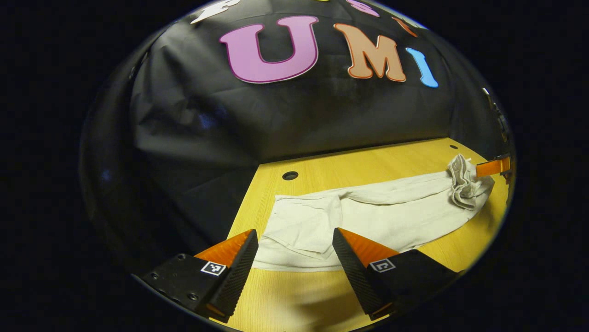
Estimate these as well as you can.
Question: If I'm looking through this camera, how far away is the point at column 240, row 84? Use centimeters.
Answer: 35

Question: If I'm looking through this camera, how far away is the point at column 259, row 159? Use centimeters.
Answer: 55

Question: If I'm looking through this camera, how far away is the point at column 361, row 153? Use centimeters.
Answer: 54

Question: If I'm looking through this camera, how far away is the point at column 357, row 115? Use centimeters.
Answer: 47

Question: If I'm looking through this camera, how far away is the point at column 206, row 257? Use centimeters.
Answer: 7

Question: If I'm looking through this camera, how far away is the point at column 419, row 155? Use centimeters.
Answer: 43

Question: So how far away from us is the point at column 389, row 243 in this picture? Use centimeters.
Answer: 19

